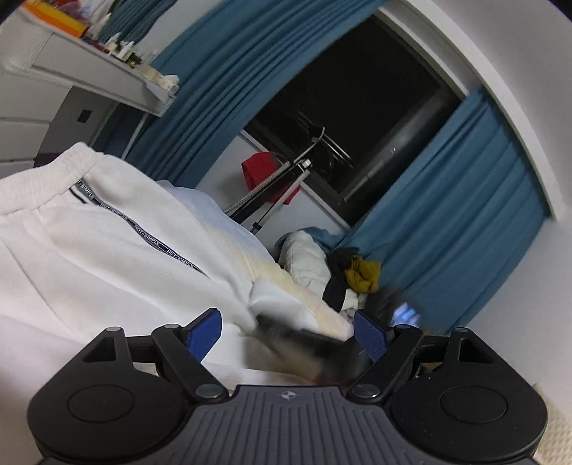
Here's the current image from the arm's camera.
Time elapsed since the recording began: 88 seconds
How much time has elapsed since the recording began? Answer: 88 seconds
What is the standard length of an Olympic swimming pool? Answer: 50 metres
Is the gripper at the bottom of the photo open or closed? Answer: It is open.
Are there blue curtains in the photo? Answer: Yes, there are.
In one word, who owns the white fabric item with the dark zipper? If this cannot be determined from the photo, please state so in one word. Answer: Unknown
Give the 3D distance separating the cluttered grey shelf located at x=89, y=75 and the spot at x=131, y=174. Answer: 0.92 m
